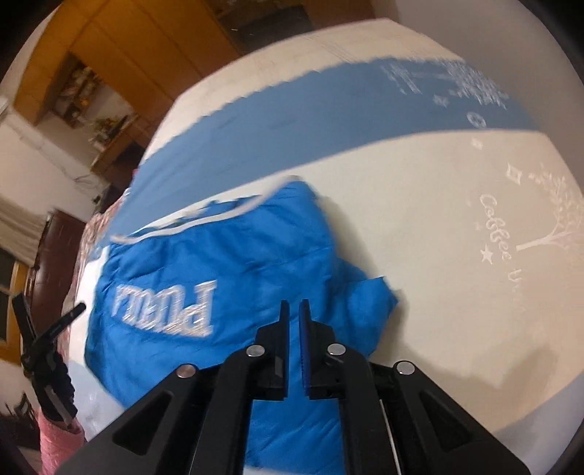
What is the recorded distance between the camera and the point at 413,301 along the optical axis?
0.566 feet

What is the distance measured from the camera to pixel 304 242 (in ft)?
0.637

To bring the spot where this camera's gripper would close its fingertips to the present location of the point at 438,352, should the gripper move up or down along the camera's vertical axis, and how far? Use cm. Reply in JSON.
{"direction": "down", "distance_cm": 5.2}

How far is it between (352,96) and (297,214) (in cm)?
26.4

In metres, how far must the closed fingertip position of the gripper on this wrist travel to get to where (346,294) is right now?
0.055

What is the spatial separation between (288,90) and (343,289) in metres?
0.424

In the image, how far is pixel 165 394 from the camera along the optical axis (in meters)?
0.053

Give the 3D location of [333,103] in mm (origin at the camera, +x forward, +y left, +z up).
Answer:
(314, -67, 240)

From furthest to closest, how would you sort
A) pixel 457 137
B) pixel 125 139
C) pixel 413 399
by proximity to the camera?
pixel 125 139, pixel 457 137, pixel 413 399

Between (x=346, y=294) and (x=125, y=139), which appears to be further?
(x=125, y=139)

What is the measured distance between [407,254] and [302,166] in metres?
0.173

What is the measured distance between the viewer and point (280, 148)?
0.312 metres

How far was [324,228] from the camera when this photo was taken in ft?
0.630

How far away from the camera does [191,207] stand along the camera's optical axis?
34.5 cm

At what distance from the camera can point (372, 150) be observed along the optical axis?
249mm

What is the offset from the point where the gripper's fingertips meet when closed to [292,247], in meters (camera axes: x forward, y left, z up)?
(0.069, 0.001, 0.038)

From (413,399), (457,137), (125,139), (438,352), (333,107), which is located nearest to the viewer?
(413,399)

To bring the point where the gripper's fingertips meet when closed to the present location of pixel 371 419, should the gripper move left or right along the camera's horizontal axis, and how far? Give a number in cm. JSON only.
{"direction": "right", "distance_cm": 2.0}

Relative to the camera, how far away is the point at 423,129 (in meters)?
0.233

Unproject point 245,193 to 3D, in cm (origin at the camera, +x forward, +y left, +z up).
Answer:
(30.3, 6.6, 7.8)

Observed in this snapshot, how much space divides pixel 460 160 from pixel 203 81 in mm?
1030

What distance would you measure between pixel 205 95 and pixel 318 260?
2.476 ft

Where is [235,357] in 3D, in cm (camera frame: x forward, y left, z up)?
(7.3, 2.0, -3.9)

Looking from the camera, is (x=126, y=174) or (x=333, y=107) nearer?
(x=333, y=107)

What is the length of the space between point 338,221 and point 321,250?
0.061 metres

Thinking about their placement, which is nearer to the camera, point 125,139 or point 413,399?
point 413,399

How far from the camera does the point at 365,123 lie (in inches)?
10.70
